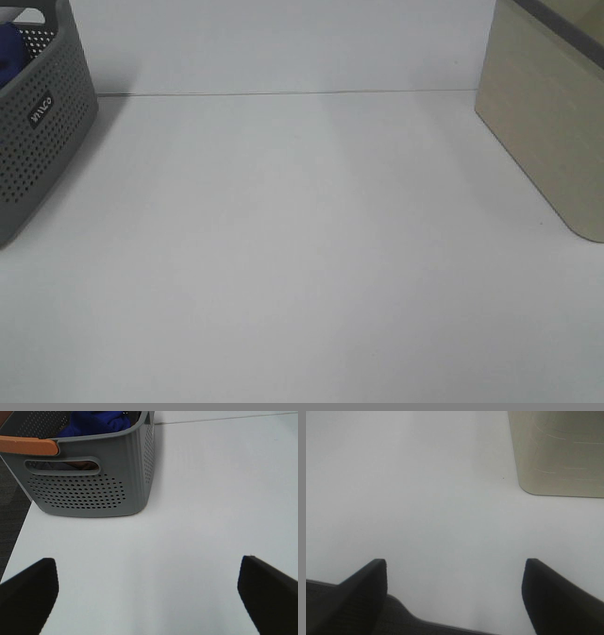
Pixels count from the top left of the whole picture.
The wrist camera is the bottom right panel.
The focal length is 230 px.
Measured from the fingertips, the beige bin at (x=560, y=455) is 29.4cm away.
